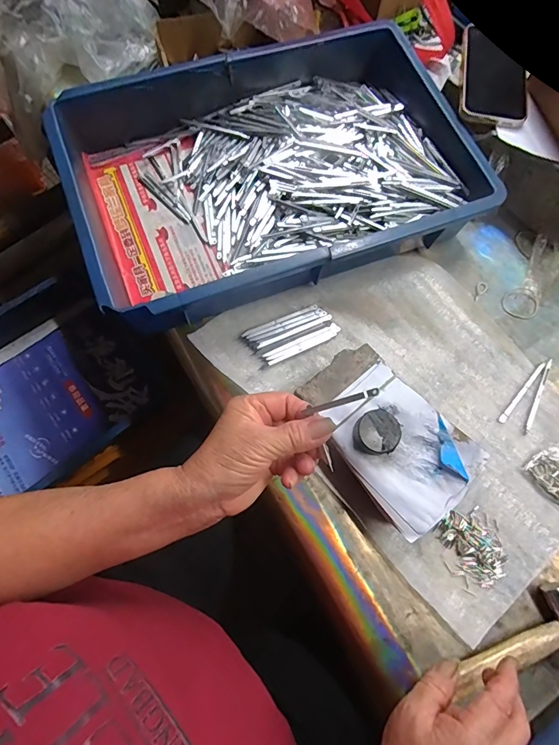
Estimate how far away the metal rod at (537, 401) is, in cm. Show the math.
Edge pixels: (549, 360), (525, 435)
Real span ≈ 8.5 cm
Span in the image = √((549 - 525)² + (435 - 360)²) = 79 px
Focal length ≈ 400 px
Depth = focal length × real span / span in the image = 400 × 8.5 / 79 = 43.0 cm
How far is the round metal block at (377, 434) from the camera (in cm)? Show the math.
Edge pixels: (352, 431), (401, 431)
Real span ≈ 4.5 cm
Span in the image = 401 - 352 = 49 px
Depth = focal length × real span / span in the image = 400 × 4.5 / 49 = 36.7 cm
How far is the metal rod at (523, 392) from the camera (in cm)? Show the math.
Edge pixels: (545, 361), (499, 423)
Real span ≈ 8.3 cm
Span in the image = √((545 - 499)² + (423 - 361)²) = 77 px
Depth = focal length × real span / span in the image = 400 × 8.3 / 77 = 43.1 cm
